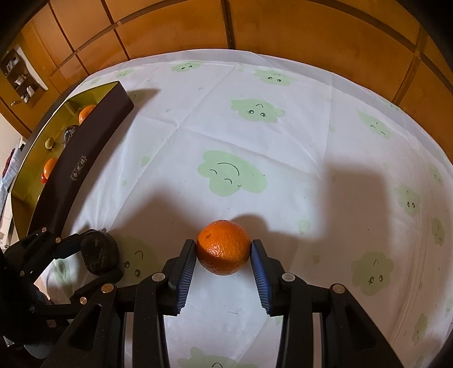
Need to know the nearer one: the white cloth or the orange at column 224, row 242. orange
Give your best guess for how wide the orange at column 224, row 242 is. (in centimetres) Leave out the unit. 3.7
